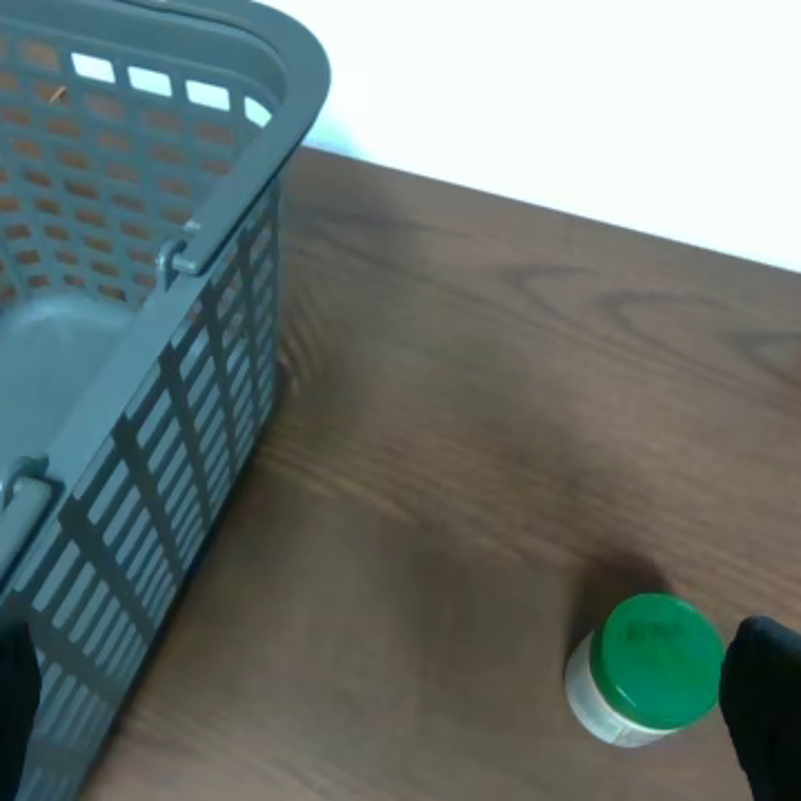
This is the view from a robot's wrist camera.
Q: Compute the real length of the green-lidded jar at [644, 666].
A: 9.3 cm
